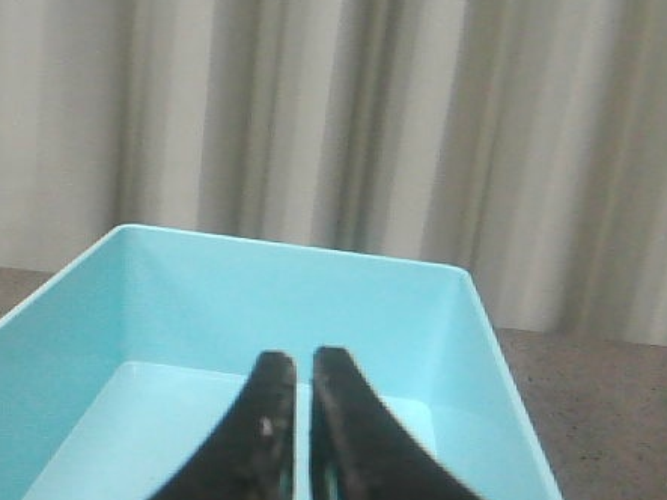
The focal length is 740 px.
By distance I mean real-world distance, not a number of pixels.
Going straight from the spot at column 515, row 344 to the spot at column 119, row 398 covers 375 mm.
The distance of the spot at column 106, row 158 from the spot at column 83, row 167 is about 22 mm.
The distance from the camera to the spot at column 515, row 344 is 690 mm.
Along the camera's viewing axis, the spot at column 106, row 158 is 649 mm out.
